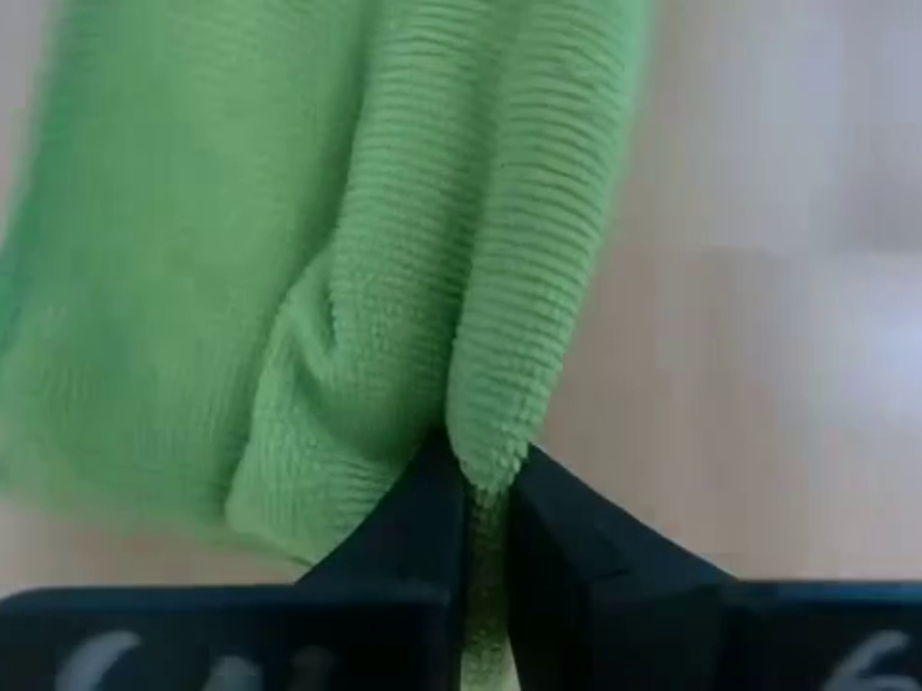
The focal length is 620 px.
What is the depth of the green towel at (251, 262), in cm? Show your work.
True size ≈ 9.0 cm
Edge pixels: (16, 203), (567, 341)
Size in the image = sqrt((567 - 16)^2 + (341 - 203)^2) = 568 px
Depth = focal length * true size / size in the image = 620 * 9.0 / 568 = 9.8 cm
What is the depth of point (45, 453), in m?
0.102
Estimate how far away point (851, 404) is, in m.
0.110
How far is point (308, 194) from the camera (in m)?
0.106
